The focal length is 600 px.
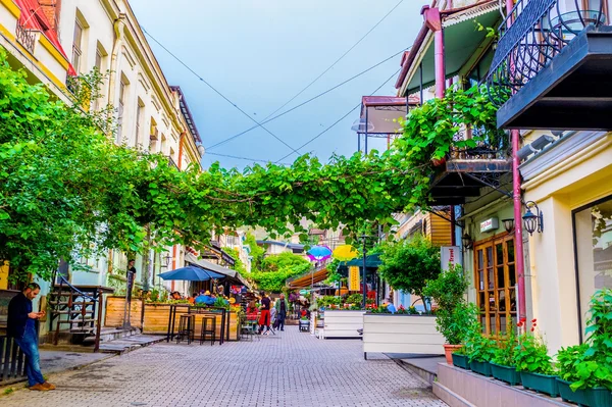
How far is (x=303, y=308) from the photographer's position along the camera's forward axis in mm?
41875

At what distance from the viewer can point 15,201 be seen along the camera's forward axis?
671 centimetres

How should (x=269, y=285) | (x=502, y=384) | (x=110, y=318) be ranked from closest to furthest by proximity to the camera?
(x=502, y=384)
(x=110, y=318)
(x=269, y=285)

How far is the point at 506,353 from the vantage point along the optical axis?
269 inches

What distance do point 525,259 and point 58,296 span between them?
984 centimetres

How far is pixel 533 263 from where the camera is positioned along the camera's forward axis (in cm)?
954

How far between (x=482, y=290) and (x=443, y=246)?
1.67 meters

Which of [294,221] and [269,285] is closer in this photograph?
[294,221]

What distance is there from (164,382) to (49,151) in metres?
4.48

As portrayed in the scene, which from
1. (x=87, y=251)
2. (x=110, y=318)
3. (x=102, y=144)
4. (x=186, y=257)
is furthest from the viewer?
(x=186, y=257)

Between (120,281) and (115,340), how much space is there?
3.55 m

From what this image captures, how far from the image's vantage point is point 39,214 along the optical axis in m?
7.11

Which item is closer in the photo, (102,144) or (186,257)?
(102,144)

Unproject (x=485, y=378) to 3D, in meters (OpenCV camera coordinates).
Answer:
(2.13, 2.09, 7.11)

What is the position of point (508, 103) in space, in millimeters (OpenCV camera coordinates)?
(2184, -1078, 6438)

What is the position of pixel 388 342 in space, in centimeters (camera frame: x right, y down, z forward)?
(176, 297, 1277)

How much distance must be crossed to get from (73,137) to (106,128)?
6.64 ft

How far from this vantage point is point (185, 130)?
1217 inches

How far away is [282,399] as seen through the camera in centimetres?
869

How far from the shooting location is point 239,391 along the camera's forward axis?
930 centimetres

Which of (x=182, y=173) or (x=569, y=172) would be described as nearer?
(x=569, y=172)

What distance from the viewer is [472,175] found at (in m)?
9.91

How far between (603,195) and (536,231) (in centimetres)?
165
